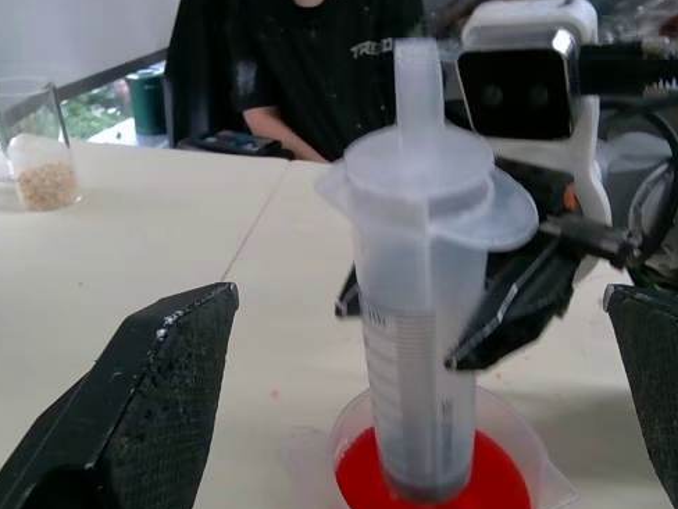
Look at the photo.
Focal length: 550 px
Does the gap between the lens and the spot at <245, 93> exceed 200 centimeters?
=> No
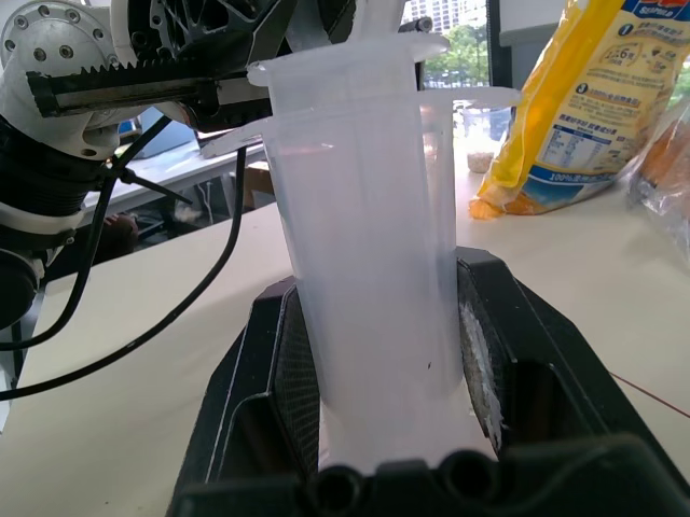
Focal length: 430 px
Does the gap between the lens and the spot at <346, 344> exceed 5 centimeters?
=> Yes
